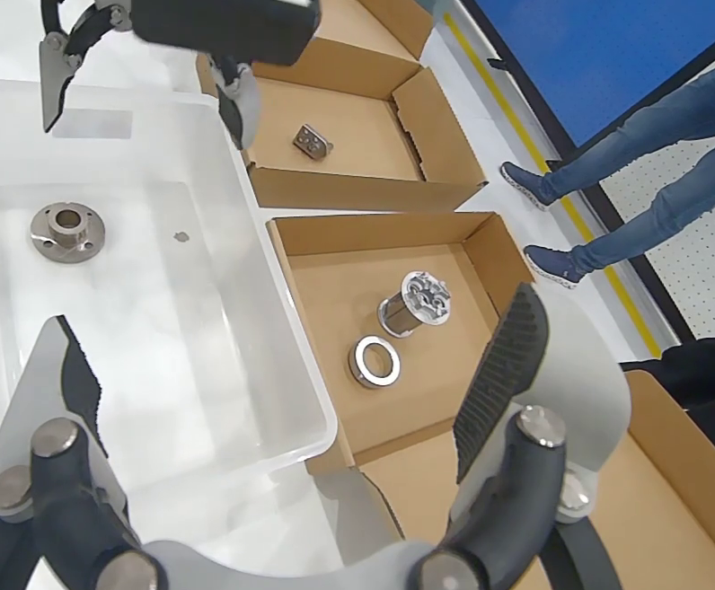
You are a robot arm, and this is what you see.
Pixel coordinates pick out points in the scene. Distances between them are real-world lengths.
Input: How long would a straight line from the spot at pixel (610, 198) to the spot at pixel (443, 65) be?
Output: 97 cm
Input: For the log: distance between the spot at pixel (598, 302) and the spot at pixel (695, 540)?
Output: 155 cm
Input: How far does the spot at pixel (537, 391) sit from the spot at pixel (555, 252)?
Output: 186 cm
